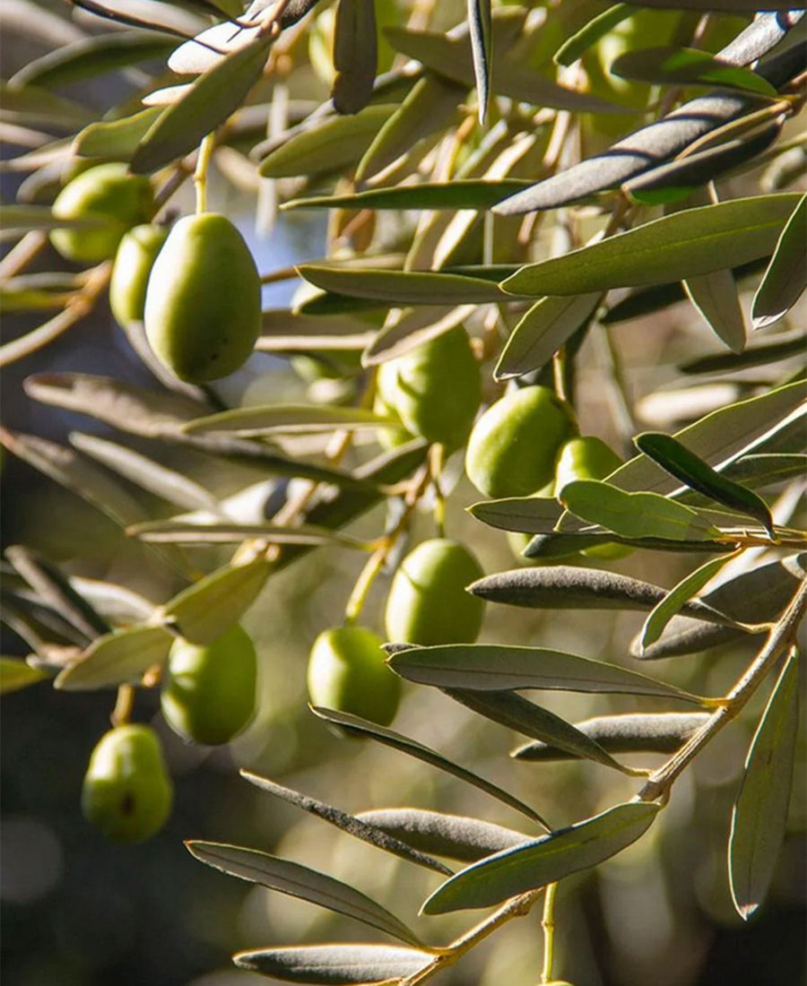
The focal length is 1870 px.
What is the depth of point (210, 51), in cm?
28.5
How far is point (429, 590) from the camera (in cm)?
32.5
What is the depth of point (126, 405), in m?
0.368
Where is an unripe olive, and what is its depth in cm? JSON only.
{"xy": [203, 298], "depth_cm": 29.4}
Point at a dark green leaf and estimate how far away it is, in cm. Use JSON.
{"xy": [524, 670], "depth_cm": 26.3}
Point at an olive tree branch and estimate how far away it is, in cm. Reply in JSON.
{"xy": [733, 697], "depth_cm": 26.5}
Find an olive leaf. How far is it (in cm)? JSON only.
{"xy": [765, 796], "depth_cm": 27.6}
